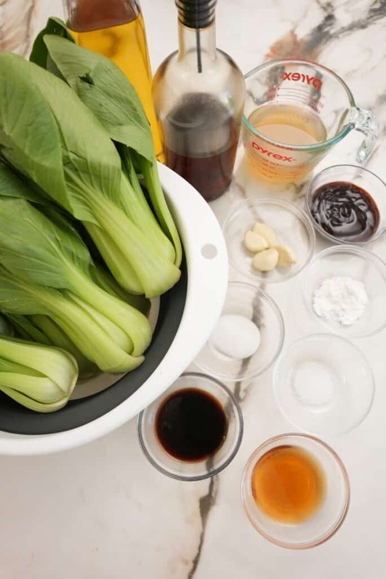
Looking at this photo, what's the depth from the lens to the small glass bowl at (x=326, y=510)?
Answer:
61.7 cm.
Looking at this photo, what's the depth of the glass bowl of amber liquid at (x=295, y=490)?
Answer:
62.7 cm.
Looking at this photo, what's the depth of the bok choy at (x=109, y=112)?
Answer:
51.7 cm.
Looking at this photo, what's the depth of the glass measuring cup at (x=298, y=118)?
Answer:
69.4 cm.
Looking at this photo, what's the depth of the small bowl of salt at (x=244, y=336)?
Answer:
65.5 cm.
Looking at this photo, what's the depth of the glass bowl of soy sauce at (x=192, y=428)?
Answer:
63.8 cm.
